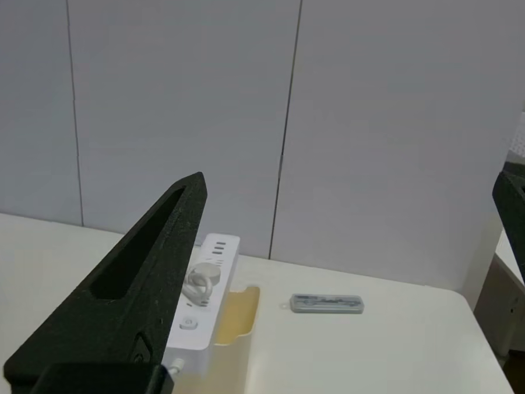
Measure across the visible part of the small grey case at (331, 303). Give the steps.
Physical span ≈ 12.9 cm
Endpoints: (290, 303), (363, 304)
Span in the image = √((363 − 290)² + (304 − 303)²) = 73 px
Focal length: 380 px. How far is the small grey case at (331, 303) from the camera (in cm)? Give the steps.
Depth = focal length × physical span ÷ span in the image = 380 × 12.9 ÷ 73 = 67.2 cm
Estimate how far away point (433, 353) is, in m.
0.596
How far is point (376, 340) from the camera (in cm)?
60.4
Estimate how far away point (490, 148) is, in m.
0.663
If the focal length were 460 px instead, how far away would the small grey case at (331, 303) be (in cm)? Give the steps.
Depth = focal length × physical span ÷ span in the image = 460 × 12.9 ÷ 73 = 81.3 cm
